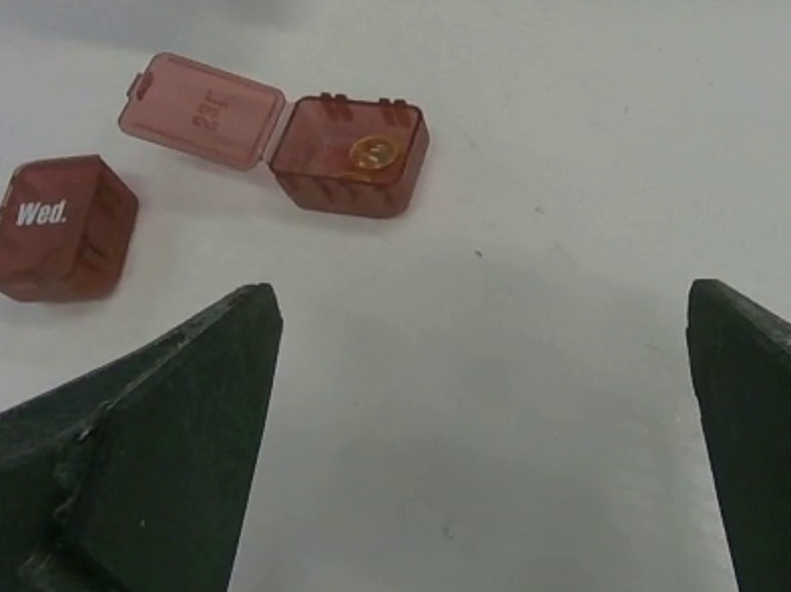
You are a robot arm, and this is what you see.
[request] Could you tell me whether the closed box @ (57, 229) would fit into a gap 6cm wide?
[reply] Yes.
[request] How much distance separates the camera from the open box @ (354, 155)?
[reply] Approx. 20.8cm.
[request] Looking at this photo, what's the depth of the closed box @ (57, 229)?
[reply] Approx. 20.6cm.
